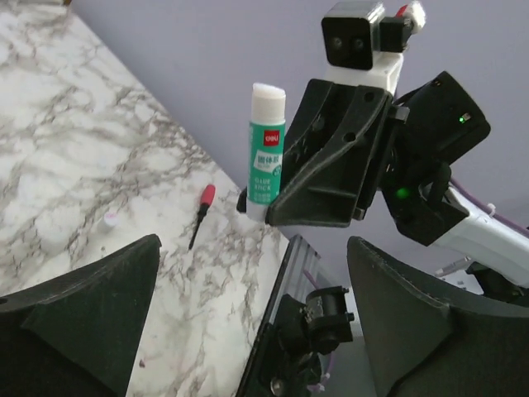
Is the white cap at pixel (269, 98) less than 0.04 m from where the fingers end? Answer yes or no.
=> No
